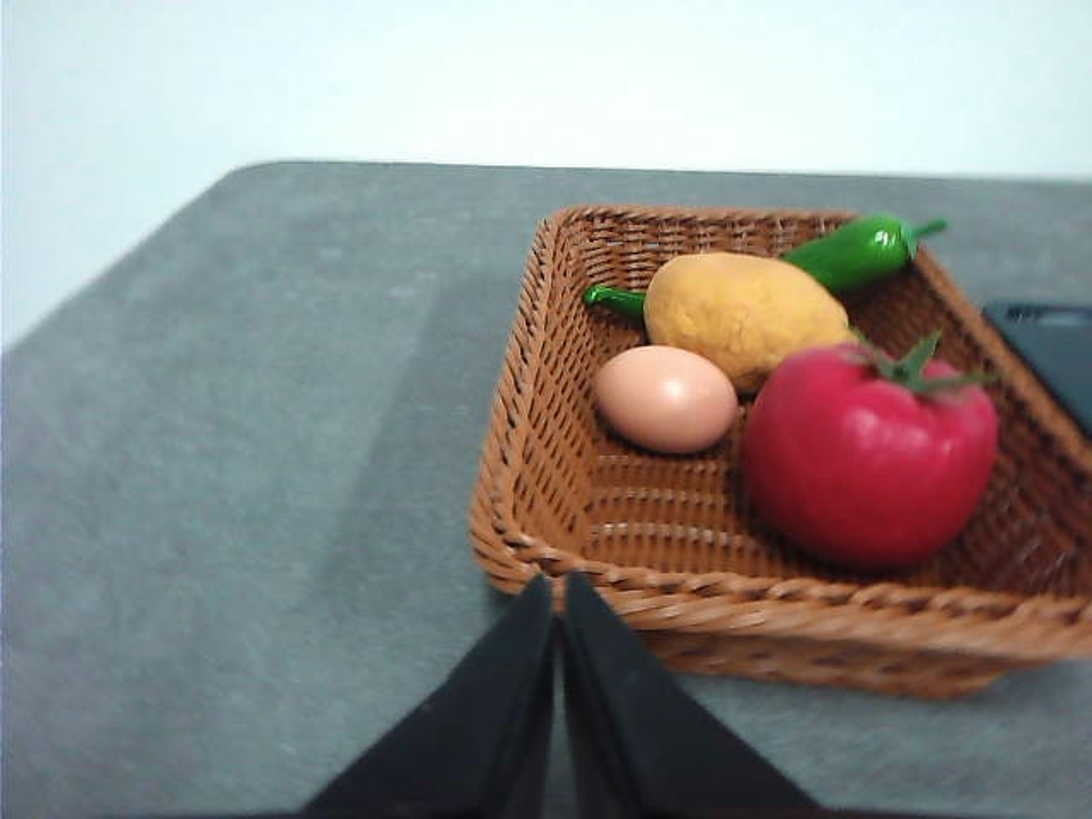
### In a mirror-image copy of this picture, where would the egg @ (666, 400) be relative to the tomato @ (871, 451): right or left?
Right

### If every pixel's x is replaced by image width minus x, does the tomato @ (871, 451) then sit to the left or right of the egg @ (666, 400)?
Left

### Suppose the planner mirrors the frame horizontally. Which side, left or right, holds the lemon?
Left

